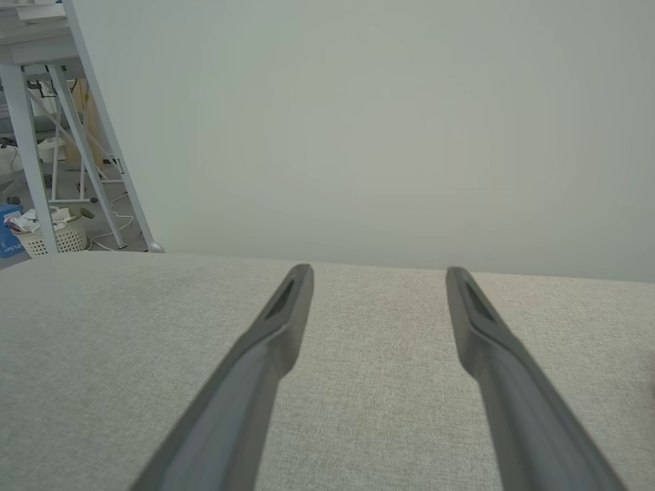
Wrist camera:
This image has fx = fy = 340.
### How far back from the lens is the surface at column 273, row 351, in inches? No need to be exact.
3

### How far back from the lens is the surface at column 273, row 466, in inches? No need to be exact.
9

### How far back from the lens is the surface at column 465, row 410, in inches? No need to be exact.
9

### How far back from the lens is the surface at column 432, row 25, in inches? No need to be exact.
19

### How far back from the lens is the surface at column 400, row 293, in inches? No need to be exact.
15

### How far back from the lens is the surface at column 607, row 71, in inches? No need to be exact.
16

